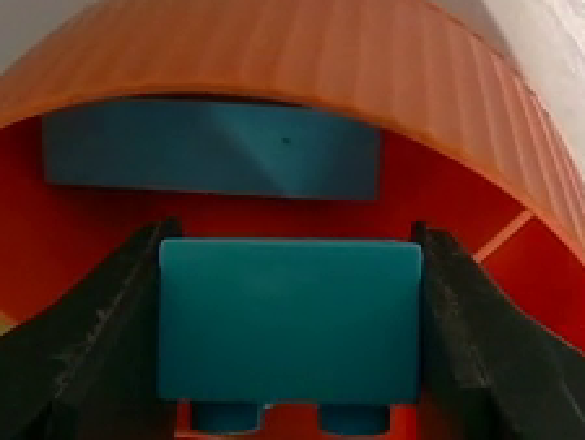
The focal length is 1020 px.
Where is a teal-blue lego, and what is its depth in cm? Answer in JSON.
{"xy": [266, 318], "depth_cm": 12.3}
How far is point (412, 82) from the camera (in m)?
0.165
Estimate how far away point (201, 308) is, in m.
0.124
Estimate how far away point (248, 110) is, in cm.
18.6
